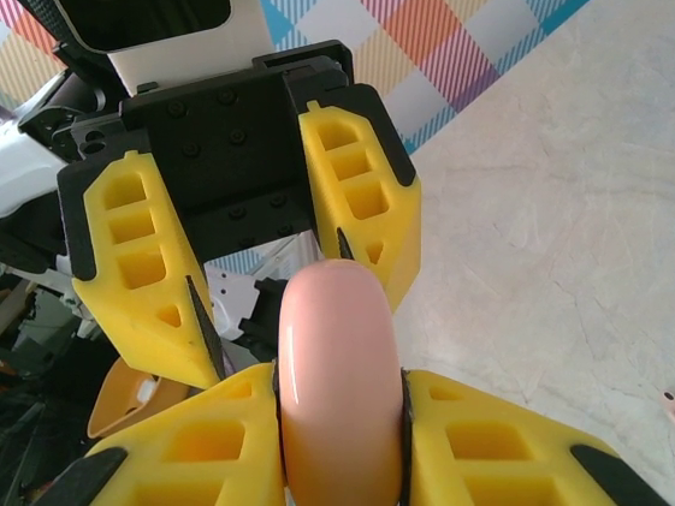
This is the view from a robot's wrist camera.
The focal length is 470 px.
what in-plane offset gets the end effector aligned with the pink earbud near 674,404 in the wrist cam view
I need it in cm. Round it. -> 23 centimetres to the right, 18 centimetres down.
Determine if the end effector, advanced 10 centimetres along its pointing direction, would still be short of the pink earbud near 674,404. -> Yes.
